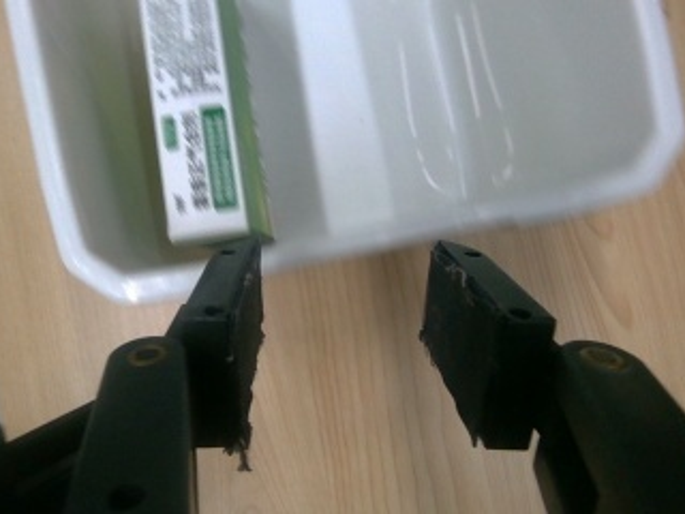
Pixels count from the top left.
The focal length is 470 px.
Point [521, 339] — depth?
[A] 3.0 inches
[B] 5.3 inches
A
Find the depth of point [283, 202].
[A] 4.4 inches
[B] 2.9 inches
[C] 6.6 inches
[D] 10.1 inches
D
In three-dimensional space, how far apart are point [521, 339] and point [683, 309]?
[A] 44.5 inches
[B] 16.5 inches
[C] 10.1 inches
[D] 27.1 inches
C
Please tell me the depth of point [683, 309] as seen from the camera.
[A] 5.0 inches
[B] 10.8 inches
B
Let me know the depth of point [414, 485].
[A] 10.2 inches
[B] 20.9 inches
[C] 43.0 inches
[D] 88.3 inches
A
